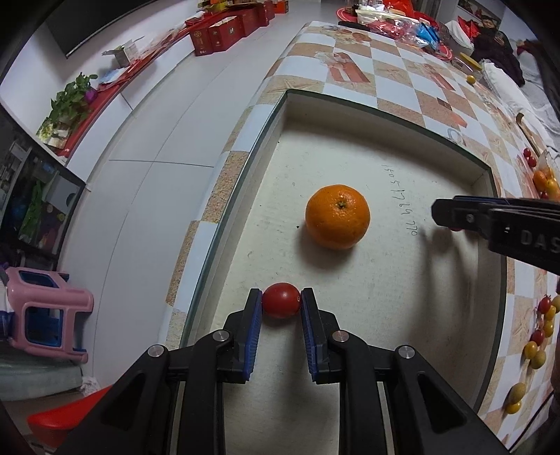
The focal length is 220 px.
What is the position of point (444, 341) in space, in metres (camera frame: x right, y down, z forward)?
(0.122, 0.077, 0.115)

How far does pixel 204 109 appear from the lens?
3.190 feet

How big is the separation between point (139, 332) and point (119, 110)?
1240mm

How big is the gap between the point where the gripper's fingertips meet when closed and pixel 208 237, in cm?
6.5

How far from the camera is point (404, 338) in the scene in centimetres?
11.7

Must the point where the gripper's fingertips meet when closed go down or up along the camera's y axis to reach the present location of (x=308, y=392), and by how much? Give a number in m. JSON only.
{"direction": "down", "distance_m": 0.062}

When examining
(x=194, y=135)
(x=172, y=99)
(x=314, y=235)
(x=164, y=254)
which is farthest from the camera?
(x=172, y=99)

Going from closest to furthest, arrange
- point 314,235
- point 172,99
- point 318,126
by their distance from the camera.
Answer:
point 314,235
point 318,126
point 172,99

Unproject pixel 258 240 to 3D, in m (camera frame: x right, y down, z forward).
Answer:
(-0.016, 0.001, 0.142)

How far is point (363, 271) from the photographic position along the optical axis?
132 mm

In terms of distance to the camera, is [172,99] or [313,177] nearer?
[313,177]

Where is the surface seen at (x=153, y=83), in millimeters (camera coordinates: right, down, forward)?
(-896, -1077, 1008)

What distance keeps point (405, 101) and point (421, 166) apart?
0.378ft

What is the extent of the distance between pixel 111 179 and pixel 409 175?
4.251ft

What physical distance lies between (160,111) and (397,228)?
1428 mm

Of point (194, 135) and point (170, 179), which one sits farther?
point (194, 135)

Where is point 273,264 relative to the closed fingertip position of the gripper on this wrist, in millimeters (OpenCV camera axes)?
(-5, -19, 6)

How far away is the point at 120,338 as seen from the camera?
642 millimetres

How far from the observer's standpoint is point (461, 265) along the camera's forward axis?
131 millimetres

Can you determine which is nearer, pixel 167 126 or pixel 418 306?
pixel 418 306

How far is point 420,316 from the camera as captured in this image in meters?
0.121

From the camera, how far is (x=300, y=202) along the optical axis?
149 millimetres

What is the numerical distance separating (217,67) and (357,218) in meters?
1.669

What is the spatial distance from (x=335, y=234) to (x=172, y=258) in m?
0.769

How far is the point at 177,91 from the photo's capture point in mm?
1058

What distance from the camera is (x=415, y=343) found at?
0.380ft

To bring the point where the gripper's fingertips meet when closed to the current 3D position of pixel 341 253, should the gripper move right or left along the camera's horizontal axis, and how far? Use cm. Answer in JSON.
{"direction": "right", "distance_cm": 3.9}
